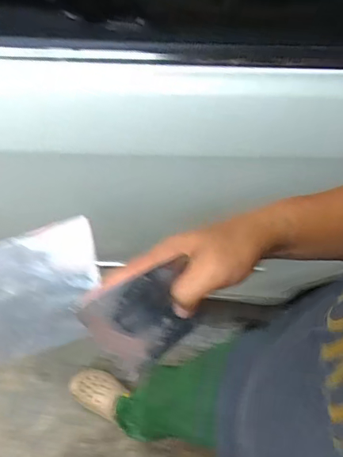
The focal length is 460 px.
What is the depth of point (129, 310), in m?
0.39
